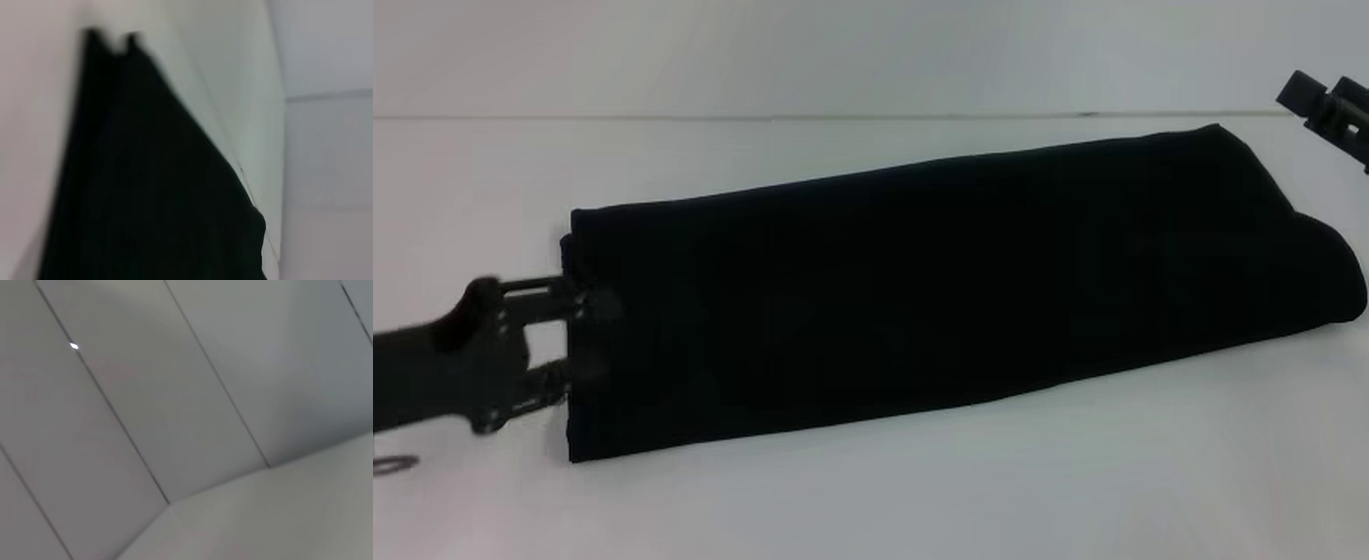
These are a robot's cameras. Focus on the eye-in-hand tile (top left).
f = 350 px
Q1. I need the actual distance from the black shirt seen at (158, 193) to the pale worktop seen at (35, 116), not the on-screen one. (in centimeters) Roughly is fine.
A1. Around 14 cm, point to point.

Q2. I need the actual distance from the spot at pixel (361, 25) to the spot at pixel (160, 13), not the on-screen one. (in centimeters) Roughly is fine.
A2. Around 85 cm, point to point.

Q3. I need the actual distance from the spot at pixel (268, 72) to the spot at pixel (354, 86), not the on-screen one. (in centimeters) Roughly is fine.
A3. Around 39 cm, point to point.

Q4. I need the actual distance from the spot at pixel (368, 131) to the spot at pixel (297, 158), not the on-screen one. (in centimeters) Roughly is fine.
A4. Around 22 cm, point to point.

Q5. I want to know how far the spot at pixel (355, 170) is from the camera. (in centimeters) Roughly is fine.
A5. About 102 cm from the camera.

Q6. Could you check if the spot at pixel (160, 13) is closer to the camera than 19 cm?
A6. No.

